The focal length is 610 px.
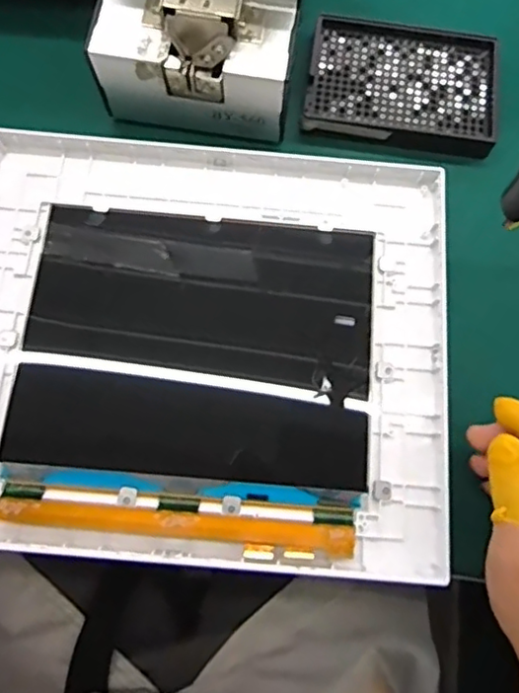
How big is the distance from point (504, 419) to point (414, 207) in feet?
0.488

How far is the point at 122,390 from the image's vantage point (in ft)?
3.603

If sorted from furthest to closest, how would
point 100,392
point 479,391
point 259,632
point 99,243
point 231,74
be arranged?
point 99,243 → point 100,392 → point 259,632 → point 479,391 → point 231,74

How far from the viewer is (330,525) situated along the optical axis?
1.195 feet

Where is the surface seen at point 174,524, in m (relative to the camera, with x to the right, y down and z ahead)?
(-0.047, 0.097, 0.358)

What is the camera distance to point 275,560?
352mm

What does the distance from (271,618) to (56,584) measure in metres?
0.186

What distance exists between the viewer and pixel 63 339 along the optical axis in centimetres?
140.8

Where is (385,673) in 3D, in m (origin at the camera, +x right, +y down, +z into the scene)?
(0.102, 0.259, 0.531)

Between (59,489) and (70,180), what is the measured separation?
0.648 ft

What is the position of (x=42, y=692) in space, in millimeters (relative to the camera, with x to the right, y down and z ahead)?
(-168, 266, 524)

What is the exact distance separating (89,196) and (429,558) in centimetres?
30.8

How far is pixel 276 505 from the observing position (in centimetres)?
37.1

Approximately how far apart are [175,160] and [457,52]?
22.7 cm

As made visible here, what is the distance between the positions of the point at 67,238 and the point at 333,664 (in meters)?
0.896

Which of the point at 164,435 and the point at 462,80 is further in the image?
the point at 164,435

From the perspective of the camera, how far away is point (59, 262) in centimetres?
121.6

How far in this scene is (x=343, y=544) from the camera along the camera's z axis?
0.356 metres

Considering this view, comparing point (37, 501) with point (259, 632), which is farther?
point (259, 632)

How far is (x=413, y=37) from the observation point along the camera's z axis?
1.412ft

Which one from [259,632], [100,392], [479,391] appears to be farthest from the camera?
[100,392]

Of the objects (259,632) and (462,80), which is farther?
(259,632)

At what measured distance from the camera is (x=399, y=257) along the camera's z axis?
39.7cm
